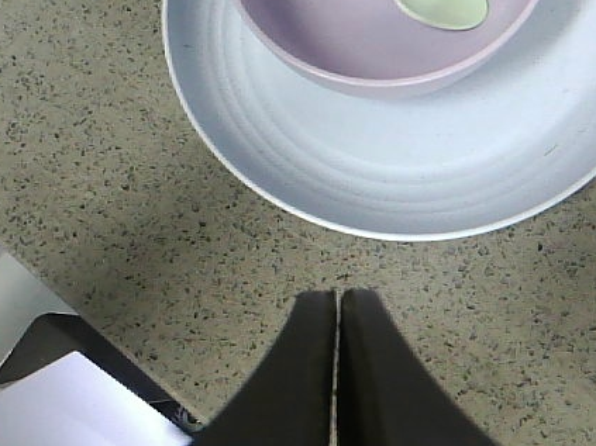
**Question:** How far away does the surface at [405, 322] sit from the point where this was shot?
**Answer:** 30.0 cm

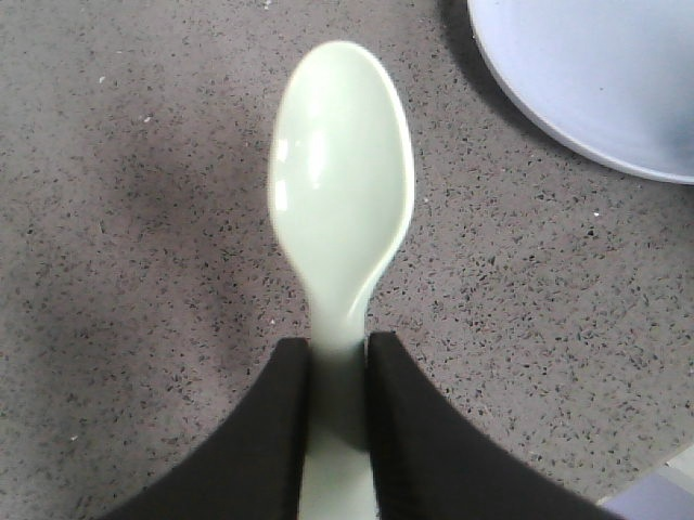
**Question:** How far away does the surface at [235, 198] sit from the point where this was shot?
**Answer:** 28.8 cm

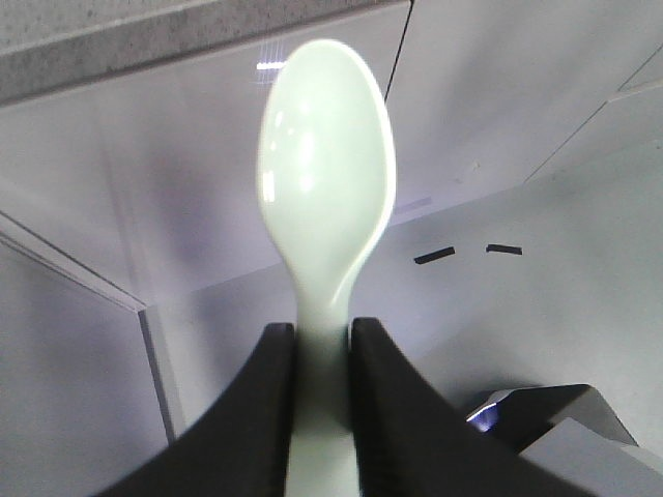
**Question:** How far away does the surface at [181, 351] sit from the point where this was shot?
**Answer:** 114.0 cm

